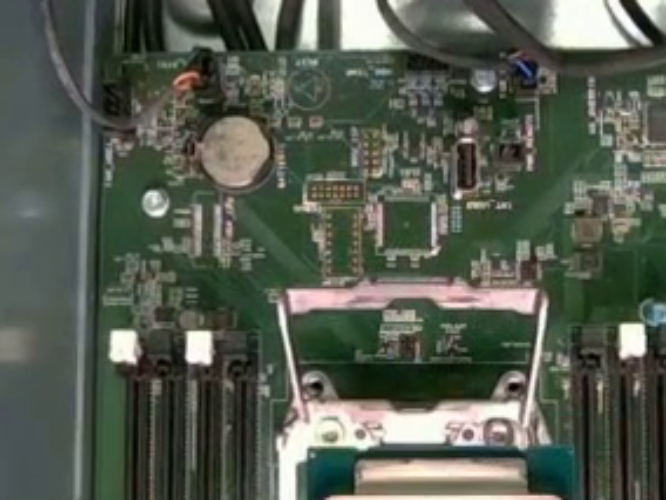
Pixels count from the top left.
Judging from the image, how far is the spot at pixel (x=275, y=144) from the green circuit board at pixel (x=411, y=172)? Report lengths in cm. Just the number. 4.0
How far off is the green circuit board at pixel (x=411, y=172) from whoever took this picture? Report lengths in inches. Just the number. 10.4
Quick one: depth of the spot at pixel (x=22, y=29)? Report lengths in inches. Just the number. 8.8
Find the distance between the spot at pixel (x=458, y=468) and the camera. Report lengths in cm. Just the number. 15.3
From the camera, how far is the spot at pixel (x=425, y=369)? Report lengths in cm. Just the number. 26.1
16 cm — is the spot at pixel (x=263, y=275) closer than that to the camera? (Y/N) N
